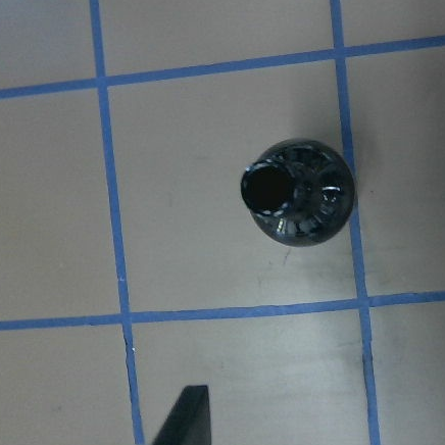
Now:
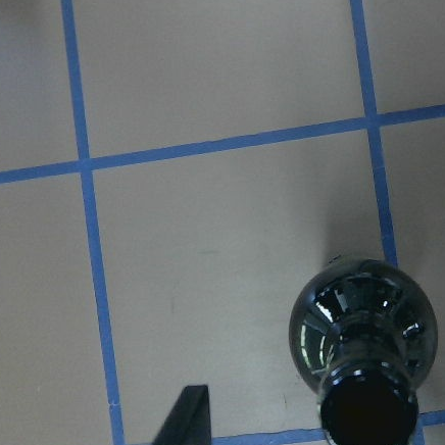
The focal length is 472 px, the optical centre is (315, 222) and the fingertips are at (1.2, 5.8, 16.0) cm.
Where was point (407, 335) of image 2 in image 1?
[325, 190]
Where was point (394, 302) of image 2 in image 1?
[323, 168]
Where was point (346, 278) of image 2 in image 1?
[292, 147]
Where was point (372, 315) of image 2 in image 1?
[304, 167]
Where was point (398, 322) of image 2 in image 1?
[323, 181]
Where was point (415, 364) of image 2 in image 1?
[332, 215]
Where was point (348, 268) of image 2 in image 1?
[295, 142]
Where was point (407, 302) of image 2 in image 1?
[335, 172]
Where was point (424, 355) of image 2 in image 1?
[340, 210]
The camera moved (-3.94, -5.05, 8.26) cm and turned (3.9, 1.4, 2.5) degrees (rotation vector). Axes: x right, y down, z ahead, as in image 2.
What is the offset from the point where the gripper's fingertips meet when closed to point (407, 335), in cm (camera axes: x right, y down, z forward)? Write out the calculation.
In image 1: (325, 190)
Lens distortion: small
Without the rotation = (325, 190) rotated by (-3.9, -1.4, -2.5) degrees = (313, 222)
Disparity in y = 222 - 335 = -113 px
Pixels from centre = 222 - 222 = 0 px
Depth = (focal length × move down - pixels from centre × move ahead) / disparity = (472 × (-5.05) - 0 × 8.26) / (-113) = (-2383.6 - 0) / (-113) = -2383.6 / (-113) = 21.1 cm
Right of the camera = (x - centre x) × depth / focal length = (407 - 315) × 21.1 / 472 = 4.1 cm
Down from the camera = (y - centre y) × depth / focal length = (335 - 222) × 21.1 / 472 = 5.1 cm
From the fingertips = (right, down, depth) - fingertips = (4.1, 5.1, 21.1) - (1.2, 5.8, 16.0) = (2.9, -0.7, 5.1) cm
Would closing now pinch that exact spot? no
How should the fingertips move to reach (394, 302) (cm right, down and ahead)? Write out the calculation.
In image 1: (323, 168)
Lens distortion: small
Without the rotation = (323, 168) rotated by (-3.9, -1.4, -2.5) degrees = (310, 200)
Disparity in y = 200 - 302 = -102 px
Pixels from centre = 200 - 222 = -22 px
Depth = (focal length × move down - pixels from centre × move ahead) / disparity = (472 × (-5.05) - (-22) × 8.26) / (-102) = (-2383.6 - (-181.72)) / (-102) = -2201.88 / (-102) = 21.6 cm
Right of the camera = (x - centre x) × depth / focal length = (394 - 315) × 21.6 / 472 = 3.6 cm
Down from the camera = (y - centre y) × depth / focal length = (302 - 222) × 21.6 / 472 = 3.7 cm
From the fingertips = (right, down, depth) - fingertips = (3.6, 3.7, 21.6) - (1.2, 5.8, 16.0) = (2.4, -2.1, 5.6) cm
Would closing now pinch that exact spot? no
